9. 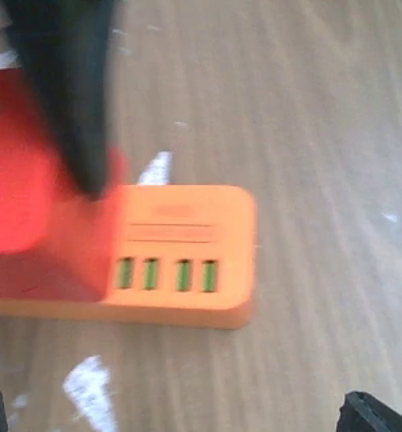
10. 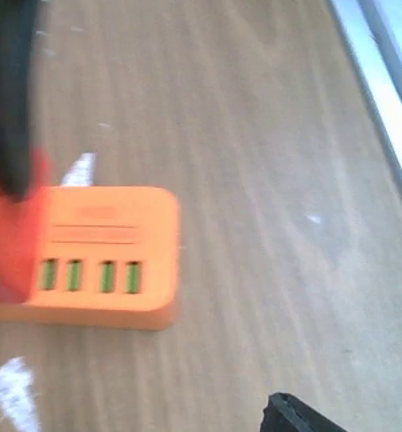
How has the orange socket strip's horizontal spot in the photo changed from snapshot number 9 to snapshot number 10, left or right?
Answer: Left
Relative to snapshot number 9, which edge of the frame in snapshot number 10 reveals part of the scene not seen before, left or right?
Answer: Right
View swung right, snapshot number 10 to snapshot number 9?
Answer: No
